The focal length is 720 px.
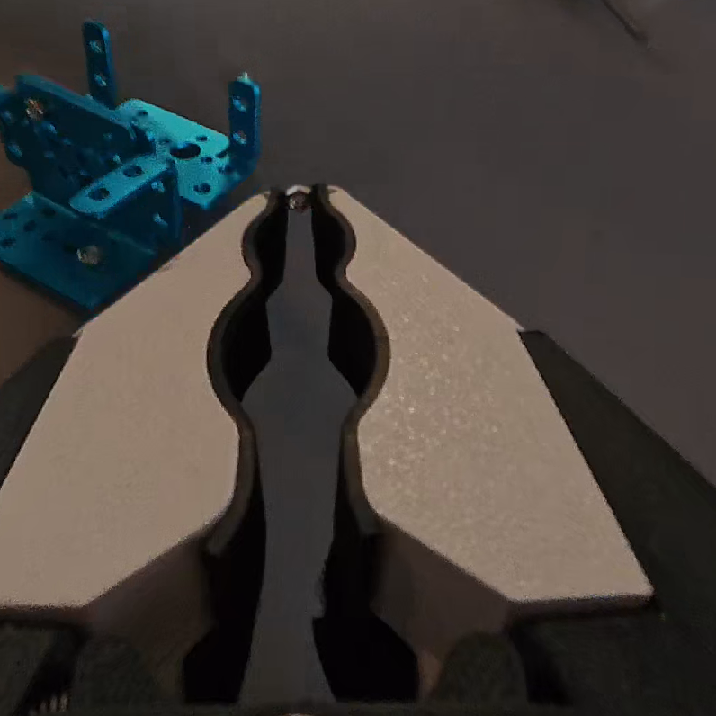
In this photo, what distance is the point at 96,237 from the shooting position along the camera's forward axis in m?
0.18

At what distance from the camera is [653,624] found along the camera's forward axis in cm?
6.9

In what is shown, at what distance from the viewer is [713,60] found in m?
0.21

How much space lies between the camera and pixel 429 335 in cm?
9.7

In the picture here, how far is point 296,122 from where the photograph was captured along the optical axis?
0.657 feet

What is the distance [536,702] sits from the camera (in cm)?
6.7

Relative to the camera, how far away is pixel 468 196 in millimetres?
193

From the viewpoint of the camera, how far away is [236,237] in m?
0.11

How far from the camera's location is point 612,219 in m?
0.19
